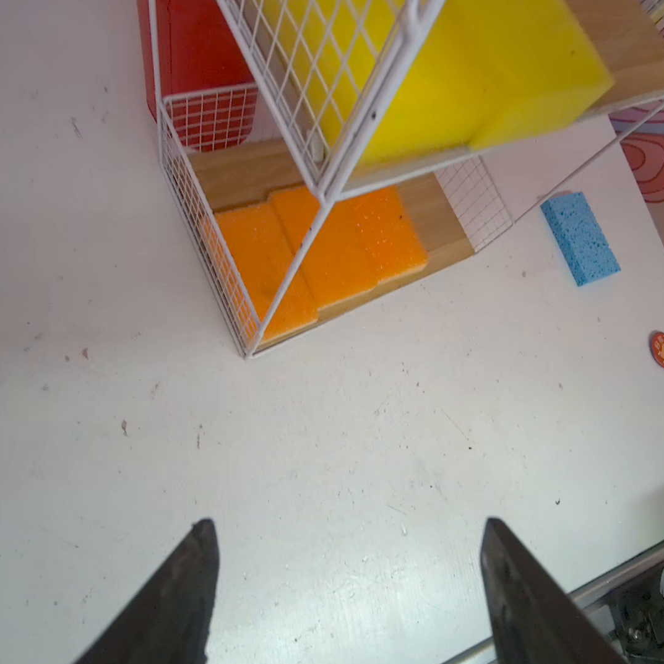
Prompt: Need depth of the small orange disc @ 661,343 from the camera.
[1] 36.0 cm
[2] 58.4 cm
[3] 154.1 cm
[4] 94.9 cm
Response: 2

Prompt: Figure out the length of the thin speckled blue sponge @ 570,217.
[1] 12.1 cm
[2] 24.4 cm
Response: 1

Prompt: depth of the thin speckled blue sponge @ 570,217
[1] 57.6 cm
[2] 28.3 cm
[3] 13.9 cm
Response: 1

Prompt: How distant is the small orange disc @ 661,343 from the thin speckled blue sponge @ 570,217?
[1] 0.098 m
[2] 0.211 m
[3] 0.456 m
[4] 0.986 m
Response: 2

